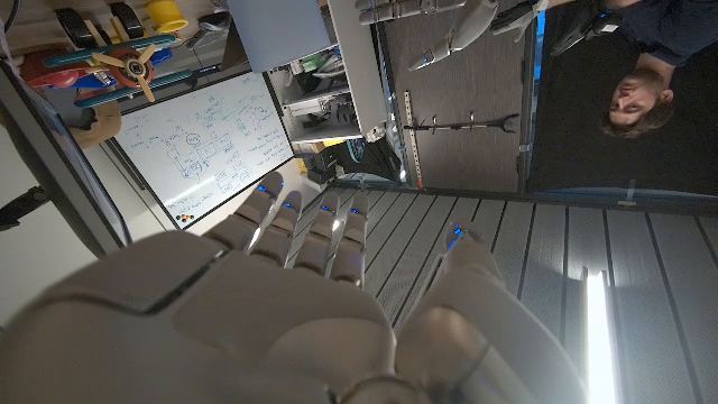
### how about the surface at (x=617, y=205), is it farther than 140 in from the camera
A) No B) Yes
A) No

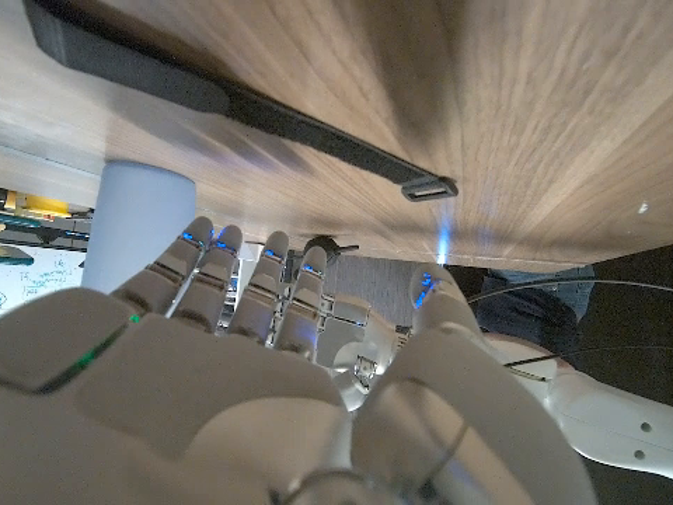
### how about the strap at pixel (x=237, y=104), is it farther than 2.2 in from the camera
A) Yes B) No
A) Yes

